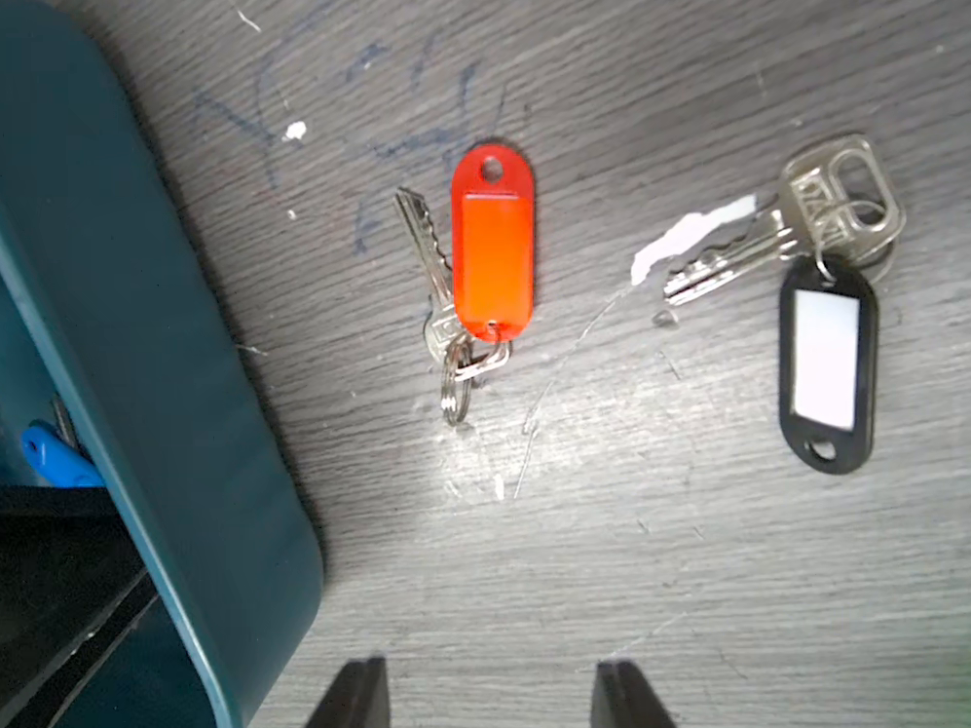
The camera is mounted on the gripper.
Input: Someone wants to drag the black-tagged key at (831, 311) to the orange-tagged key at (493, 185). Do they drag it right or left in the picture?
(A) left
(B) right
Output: (A)
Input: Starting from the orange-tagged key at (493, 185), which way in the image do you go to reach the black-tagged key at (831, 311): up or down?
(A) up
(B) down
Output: (B)
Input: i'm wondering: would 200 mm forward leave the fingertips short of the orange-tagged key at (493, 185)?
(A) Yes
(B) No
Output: (B)
